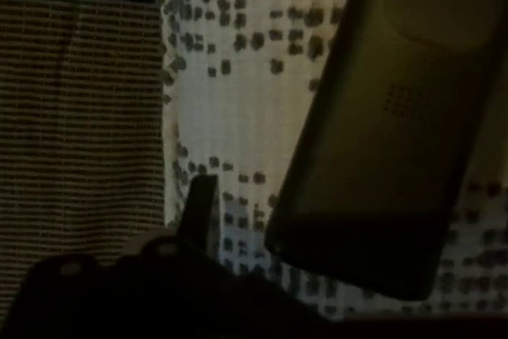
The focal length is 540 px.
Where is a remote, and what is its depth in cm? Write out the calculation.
Pixel: (418, 76)
Edges: (337, 29), (493, 83)
Apparent span = √((493 - 337)² + (83 - 29)²) = 165 px
True span ≈ 4.5 cm
Depth = focal length × true span / apparent span = 540 × 4.5 / 165 = 14.7 cm
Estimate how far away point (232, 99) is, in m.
0.191
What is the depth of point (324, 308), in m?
0.196
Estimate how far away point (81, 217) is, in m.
0.370
